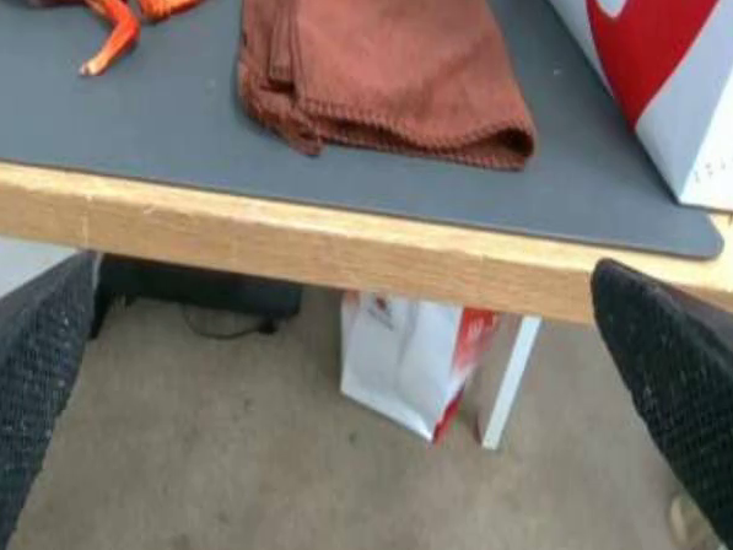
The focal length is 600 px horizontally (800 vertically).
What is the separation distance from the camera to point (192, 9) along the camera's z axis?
347 millimetres

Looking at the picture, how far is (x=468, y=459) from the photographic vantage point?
1.114m

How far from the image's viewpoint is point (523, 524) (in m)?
1.061

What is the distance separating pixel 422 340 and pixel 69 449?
619 mm

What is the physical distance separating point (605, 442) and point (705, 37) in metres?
1.012

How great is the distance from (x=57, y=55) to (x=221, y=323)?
93.3cm

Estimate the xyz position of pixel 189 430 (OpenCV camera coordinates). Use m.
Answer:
(-0.315, 0.207, 1.040)

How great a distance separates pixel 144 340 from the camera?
3.746 ft

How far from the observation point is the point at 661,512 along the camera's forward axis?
1.121m

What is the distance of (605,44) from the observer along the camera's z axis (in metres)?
0.338

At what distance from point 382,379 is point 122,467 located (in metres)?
0.463

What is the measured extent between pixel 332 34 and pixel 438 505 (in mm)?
845

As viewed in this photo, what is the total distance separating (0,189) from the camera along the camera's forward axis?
22.3 centimetres

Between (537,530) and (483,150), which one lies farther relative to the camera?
(537,530)

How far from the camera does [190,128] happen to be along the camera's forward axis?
26.4 cm

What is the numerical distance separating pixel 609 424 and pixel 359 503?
51.6 cm

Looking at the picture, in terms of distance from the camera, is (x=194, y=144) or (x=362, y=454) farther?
(x=362, y=454)

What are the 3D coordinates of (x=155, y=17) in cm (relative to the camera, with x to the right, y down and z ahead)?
(-12.1, -11.0, 32.5)

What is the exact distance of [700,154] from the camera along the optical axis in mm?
273

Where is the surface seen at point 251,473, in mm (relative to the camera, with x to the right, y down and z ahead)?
(-199, 253, 1012)
